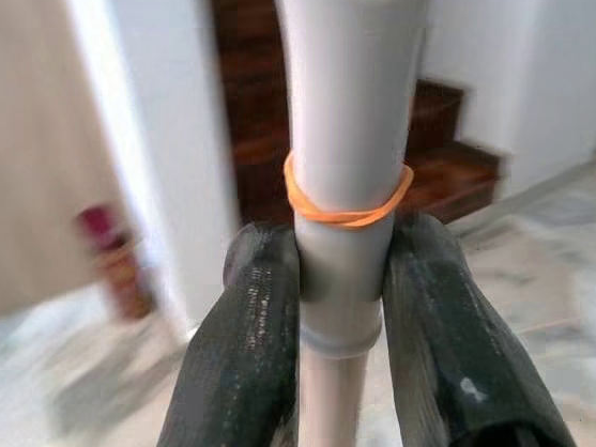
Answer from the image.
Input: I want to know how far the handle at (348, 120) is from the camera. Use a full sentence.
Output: In this image, the depth of the handle at (348, 120) is roughly 0.067 m.
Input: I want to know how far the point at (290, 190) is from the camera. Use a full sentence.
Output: In this image, the depth of the point at (290, 190) is roughly 0.082 m.
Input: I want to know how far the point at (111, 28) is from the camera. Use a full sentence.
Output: In this image, the depth of the point at (111, 28) is roughly 0.662 m.
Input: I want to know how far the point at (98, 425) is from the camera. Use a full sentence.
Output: In this image, the depth of the point at (98, 425) is roughly 0.896 m.
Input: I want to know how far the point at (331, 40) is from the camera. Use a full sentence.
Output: In this image, the depth of the point at (331, 40) is roughly 0.061 m.
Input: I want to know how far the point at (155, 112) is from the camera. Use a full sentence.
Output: In this image, the depth of the point at (155, 112) is roughly 0.753 m.
